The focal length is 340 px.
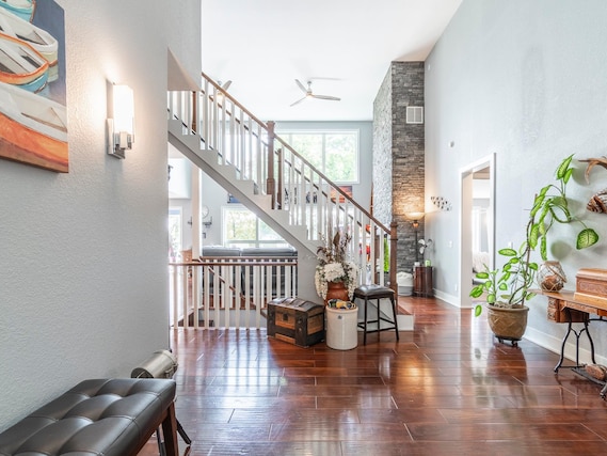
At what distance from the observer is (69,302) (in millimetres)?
1490

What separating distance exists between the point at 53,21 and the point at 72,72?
20 cm

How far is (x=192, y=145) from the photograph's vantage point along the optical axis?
165 inches

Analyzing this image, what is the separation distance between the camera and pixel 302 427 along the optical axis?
2.19 m

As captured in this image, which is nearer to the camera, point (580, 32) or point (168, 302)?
point (168, 302)

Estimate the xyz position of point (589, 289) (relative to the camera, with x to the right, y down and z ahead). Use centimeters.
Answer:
(231, 50, 266)

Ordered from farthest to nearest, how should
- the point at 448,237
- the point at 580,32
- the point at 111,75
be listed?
the point at 448,237 > the point at 580,32 > the point at 111,75

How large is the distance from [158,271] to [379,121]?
7.52 m

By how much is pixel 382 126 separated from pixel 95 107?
7328 mm

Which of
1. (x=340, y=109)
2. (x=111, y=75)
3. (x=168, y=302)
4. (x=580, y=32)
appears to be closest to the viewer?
(x=111, y=75)

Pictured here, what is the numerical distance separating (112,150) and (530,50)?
14.5ft

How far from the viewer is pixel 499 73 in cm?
445

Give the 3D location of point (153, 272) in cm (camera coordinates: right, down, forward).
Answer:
(-98, 29, 227)

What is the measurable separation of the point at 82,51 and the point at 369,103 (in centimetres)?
874

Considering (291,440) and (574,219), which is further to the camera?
(574,219)

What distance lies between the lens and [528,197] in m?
3.90

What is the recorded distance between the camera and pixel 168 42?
2.60 metres

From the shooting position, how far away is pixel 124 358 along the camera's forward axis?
193cm

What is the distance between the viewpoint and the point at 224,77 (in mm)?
8036

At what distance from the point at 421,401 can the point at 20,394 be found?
2.37m

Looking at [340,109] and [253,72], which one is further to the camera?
[340,109]

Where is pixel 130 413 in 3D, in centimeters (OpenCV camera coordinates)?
(-63, 68, 128)

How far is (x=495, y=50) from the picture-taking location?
4.55 m
